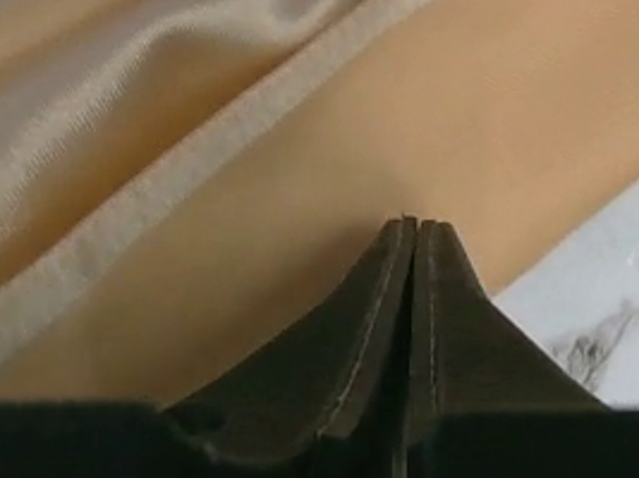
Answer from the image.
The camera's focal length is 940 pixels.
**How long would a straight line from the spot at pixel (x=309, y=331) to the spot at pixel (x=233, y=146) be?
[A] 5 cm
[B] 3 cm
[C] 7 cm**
[A]

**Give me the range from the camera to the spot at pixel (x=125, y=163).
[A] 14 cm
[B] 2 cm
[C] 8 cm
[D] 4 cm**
[A]

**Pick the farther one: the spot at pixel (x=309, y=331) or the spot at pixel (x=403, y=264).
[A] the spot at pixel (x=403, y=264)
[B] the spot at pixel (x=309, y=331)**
[A]

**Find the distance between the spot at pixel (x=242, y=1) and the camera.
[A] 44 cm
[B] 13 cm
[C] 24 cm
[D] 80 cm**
[B]

